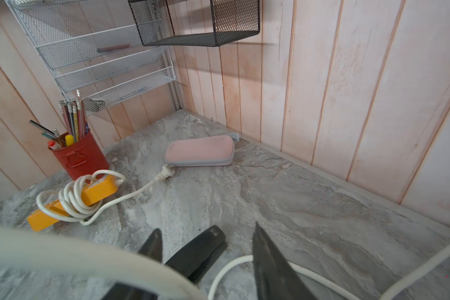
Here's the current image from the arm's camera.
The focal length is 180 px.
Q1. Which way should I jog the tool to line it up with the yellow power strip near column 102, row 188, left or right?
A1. left

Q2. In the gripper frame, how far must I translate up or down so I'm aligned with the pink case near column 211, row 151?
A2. down: 14.0 cm

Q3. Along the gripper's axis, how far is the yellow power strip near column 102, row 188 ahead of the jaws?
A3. approximately 22.7 cm

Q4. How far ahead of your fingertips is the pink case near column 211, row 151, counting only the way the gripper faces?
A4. approximately 31.2 cm

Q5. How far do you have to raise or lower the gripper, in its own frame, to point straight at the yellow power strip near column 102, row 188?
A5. down: 17.4 cm

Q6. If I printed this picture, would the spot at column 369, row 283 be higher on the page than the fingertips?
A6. no

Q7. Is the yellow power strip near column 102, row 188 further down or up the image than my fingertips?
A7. up

